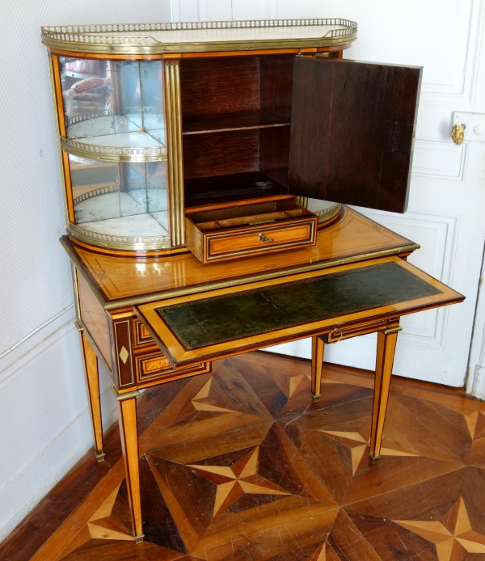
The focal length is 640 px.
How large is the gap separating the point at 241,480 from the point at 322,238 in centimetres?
74

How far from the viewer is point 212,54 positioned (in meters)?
1.46

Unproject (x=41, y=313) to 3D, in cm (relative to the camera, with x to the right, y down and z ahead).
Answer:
(-55, 9, 175)

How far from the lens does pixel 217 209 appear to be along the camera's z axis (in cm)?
170

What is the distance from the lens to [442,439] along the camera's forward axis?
2049mm

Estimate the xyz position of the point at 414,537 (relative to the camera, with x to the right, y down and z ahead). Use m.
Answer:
(0.45, 0.68, 1.68)

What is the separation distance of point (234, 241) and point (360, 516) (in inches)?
32.8

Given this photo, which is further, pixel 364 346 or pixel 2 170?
pixel 364 346

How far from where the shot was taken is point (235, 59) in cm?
186

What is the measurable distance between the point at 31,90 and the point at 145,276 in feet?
1.81

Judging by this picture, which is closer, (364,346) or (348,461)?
(348,461)

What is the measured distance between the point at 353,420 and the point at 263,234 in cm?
85

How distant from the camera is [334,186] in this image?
5.40 ft

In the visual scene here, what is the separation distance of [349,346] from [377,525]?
0.80 m

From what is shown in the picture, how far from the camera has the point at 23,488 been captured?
1.74 m

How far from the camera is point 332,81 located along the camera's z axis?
153cm

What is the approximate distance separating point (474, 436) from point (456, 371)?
29 centimetres

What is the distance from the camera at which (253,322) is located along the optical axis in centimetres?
138

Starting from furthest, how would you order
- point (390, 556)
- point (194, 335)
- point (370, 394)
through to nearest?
1. point (370, 394)
2. point (390, 556)
3. point (194, 335)

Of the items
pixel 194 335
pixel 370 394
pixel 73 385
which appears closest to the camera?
pixel 194 335

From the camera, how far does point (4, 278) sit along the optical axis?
160cm

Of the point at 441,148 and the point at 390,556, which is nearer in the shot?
the point at 390,556

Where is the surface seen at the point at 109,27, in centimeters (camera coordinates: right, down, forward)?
(-35, -67, 168)
